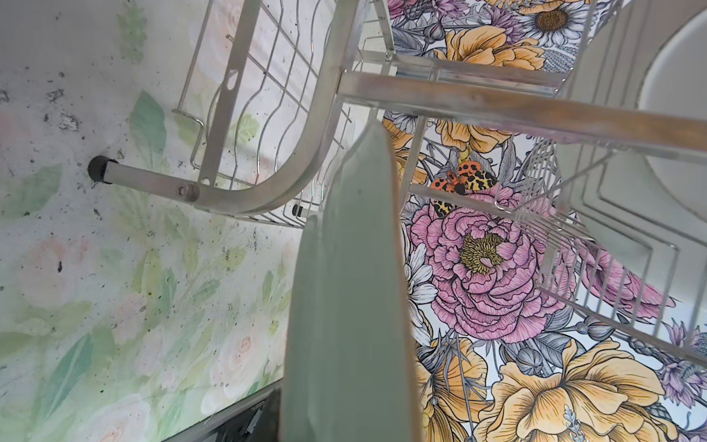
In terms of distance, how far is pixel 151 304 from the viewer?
0.287 m

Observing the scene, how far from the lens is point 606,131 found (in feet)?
0.438

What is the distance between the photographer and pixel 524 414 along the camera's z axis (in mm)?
763

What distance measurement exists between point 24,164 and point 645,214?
336 mm

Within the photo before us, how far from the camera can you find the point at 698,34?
20.4 centimetres

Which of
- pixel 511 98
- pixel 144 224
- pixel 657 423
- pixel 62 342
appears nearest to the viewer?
pixel 511 98

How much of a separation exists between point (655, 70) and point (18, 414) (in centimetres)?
42.5

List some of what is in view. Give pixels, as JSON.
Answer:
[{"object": "pale aqua plate", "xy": [342, 315]}]

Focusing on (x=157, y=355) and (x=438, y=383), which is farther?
(x=438, y=383)

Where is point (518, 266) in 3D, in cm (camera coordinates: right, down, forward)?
(36.5, 9.5, 81.4)

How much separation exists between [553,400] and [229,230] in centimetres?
74.6

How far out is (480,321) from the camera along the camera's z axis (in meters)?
0.810

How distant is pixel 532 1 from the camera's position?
63.2cm

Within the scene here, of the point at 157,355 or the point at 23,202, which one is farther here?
the point at 157,355

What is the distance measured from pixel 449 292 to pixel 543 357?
219 millimetres

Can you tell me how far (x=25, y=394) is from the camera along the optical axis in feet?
0.669

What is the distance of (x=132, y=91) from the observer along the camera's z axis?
22.1cm

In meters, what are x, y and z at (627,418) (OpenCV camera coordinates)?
(0.527, 0.356, 0.727)
